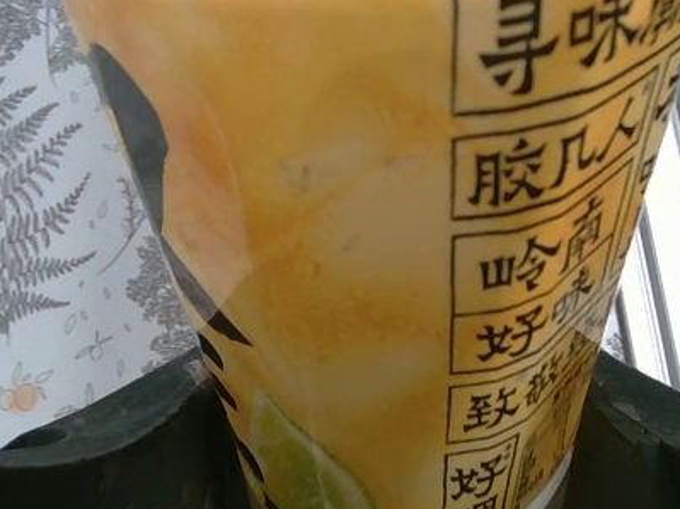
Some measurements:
> For this image, is point 268,349 less than 3 cm away from the camera?
A) No
B) Yes
A
> Give the depth of point 546,417 relative to the camera.
A) 4.1 cm
B) 7.2 cm
B
> depth of point 394,457
A) 4.6 cm
B) 6.8 cm
C) 10.0 cm
D) 14.8 cm
B
> Say which is more distant from the camera: point 484,232 or point 111,162.
A) point 484,232
B) point 111,162
B
> Where along the depth axis is point 104,480, counting from the camera?
A) 4.4 cm
B) 6.6 cm
B
> For this image, is point 40,484 less than 2.8 cm away from the camera?
A) No
B) Yes
A
